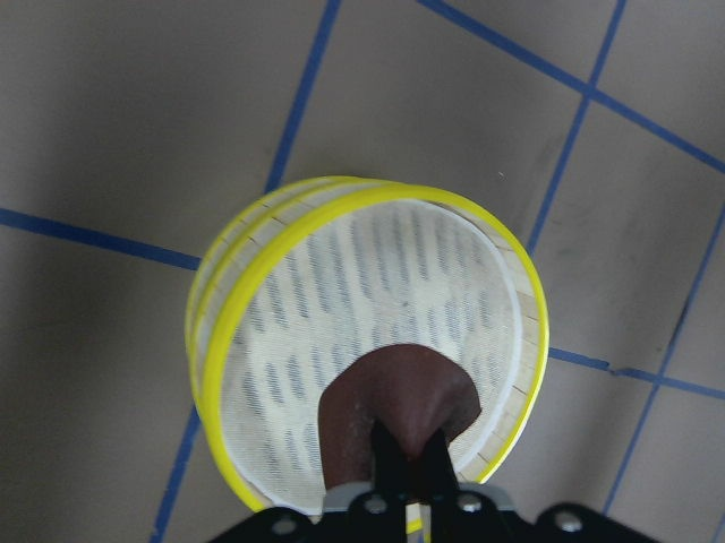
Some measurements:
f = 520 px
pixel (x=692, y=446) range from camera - 63.6 cm
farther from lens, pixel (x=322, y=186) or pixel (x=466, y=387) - Pixel (x=322, y=186)
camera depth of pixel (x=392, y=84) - 39.5 cm
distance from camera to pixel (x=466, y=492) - 11.6 cm
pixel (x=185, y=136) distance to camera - 34.9 cm
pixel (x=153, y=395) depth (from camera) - 37.8 cm
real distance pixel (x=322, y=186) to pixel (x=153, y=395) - 19.7 cm
